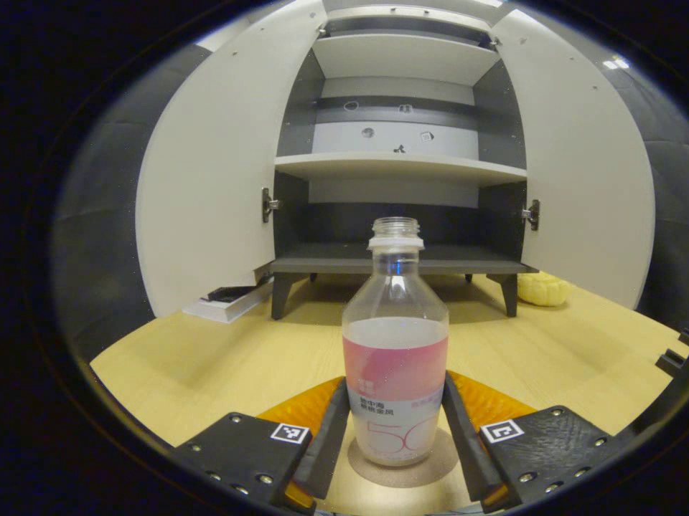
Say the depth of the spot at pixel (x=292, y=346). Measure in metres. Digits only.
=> 0.362
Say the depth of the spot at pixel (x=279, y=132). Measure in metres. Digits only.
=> 0.375
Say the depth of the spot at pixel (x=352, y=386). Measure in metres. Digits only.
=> 0.113
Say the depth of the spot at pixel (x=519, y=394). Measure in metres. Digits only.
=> 0.183
